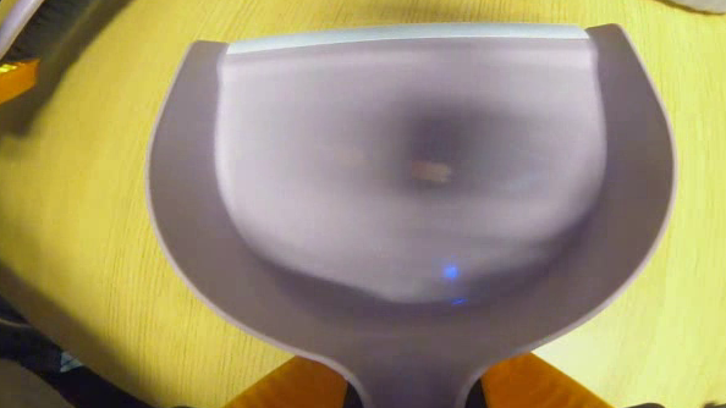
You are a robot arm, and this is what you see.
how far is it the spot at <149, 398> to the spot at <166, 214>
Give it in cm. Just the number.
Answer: 15.5
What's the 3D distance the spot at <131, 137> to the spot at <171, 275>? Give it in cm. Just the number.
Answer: 9.8
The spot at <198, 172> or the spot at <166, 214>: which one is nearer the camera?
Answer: spot at <166, 214>
